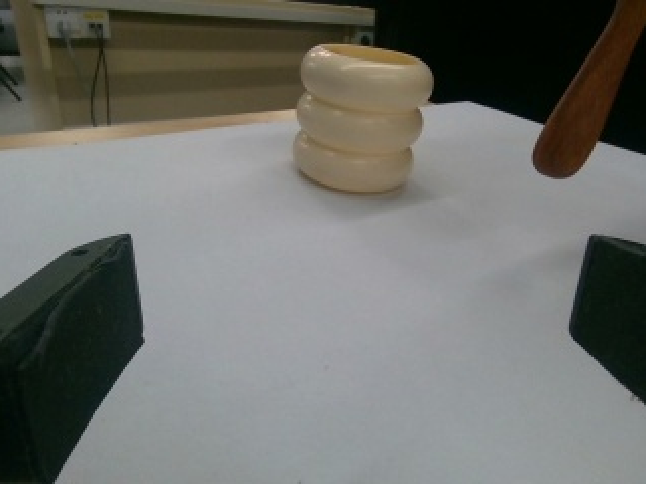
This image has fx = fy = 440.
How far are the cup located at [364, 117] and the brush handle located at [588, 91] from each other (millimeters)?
141
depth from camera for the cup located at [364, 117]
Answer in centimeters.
32.4
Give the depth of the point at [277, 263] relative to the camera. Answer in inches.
10.1
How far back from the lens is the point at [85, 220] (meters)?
0.269
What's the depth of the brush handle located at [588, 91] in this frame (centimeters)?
24.6
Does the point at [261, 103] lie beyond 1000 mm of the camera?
yes
